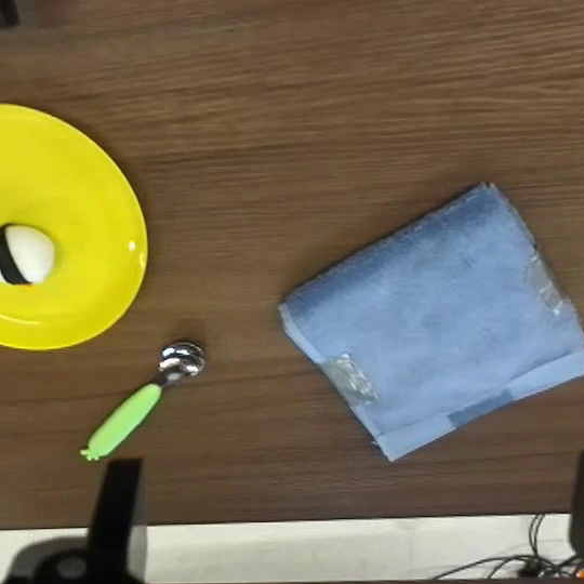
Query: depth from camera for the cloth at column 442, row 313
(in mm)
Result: Estimated at 572 mm.
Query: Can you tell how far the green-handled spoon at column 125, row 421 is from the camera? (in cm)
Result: Depth: 67.6 cm.
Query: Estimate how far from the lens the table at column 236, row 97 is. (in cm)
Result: It's about 52.2 cm away.
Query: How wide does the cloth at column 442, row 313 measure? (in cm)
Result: Around 17.6 cm, I'd say.
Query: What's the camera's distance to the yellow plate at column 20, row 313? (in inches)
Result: Looks like 24.7 in.
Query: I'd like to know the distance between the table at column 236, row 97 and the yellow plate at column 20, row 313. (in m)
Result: Roughly 0.239 m.
